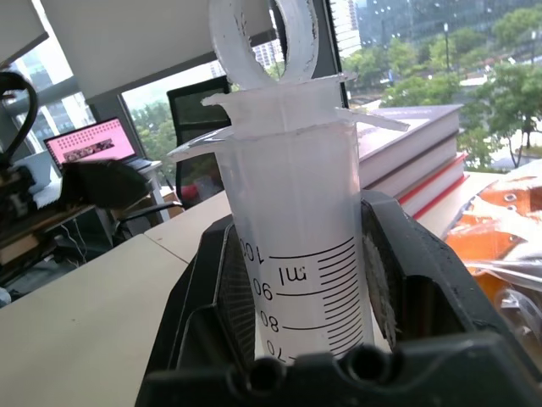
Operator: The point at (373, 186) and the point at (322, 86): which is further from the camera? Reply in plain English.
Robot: Looks like the point at (373, 186).
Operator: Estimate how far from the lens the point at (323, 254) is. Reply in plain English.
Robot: 8.0 cm from the camera.
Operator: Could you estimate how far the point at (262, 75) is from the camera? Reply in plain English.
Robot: The camera is 7.5 cm from the point at (262, 75).
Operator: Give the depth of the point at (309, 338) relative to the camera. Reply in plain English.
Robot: 8.6 cm from the camera.
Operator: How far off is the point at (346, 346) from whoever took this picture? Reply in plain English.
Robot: Roughly 8.9 cm.
